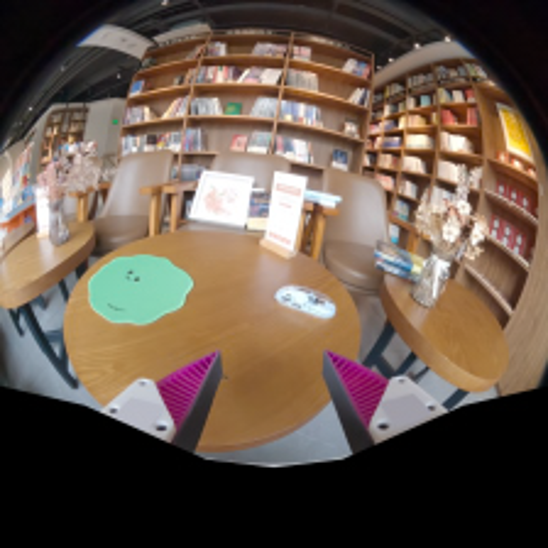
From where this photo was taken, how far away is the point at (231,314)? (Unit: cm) 34.4 cm.
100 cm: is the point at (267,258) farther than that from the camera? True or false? False.
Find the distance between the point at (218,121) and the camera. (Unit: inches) 67.6 in.
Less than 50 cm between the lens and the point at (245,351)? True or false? True.
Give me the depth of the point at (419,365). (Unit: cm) 91.4 cm.
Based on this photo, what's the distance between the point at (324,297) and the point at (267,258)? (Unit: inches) 7.7 in.
